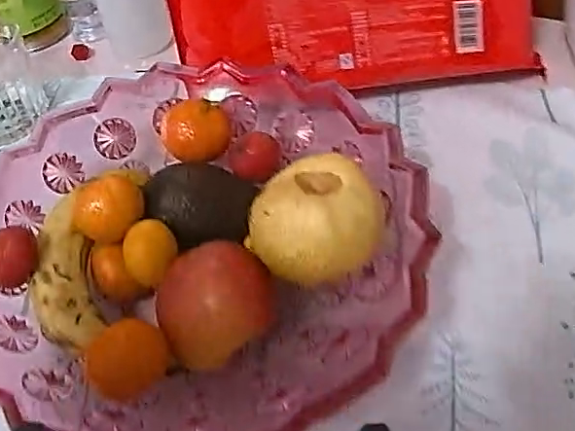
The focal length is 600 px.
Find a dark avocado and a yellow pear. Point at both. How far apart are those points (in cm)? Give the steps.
Dark avocado: at (199, 202), depth ≈ 34.7 cm
Yellow pear: at (317, 216), depth ≈ 27.6 cm
Difference in the image plane ≈ 5.8 cm
Depth difference = 34.7 − 27.6 = 7.1 cm
Distance = √(difference in the image plane² + depth difference²) = √(5.8² + 7.1²) = 9.2 cm
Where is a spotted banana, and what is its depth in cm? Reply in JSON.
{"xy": [62, 279], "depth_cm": 33.2}
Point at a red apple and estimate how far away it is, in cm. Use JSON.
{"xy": [215, 305], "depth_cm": 29.4}
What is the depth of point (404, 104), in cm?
43.2
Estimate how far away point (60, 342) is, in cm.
32.3
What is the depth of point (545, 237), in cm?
34.7
